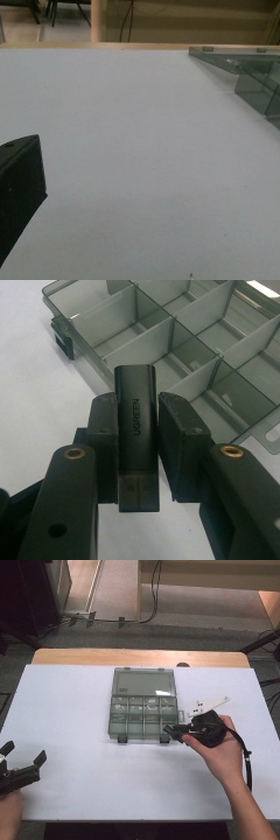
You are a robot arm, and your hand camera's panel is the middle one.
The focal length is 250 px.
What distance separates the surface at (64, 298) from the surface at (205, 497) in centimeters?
I'd say 21.0 centimetres.
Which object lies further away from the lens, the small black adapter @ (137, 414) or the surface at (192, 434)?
The farther one is the small black adapter @ (137, 414).
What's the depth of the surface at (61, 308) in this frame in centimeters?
Somewhere near 21.8 centimetres.
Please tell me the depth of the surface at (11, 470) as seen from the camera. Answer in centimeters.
Looks like 18.7 centimetres.
